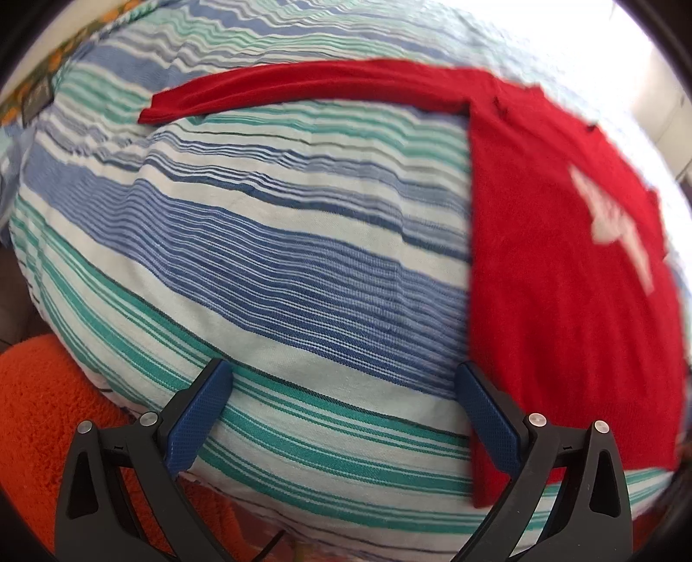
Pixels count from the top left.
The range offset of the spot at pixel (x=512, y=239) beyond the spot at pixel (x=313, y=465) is 3 centimetres.
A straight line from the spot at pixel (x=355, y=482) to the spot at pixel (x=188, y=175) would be 19 centimetres long.
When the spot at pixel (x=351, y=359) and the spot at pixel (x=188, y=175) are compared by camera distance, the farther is the spot at pixel (x=188, y=175).
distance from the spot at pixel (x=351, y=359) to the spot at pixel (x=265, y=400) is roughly 4 centimetres
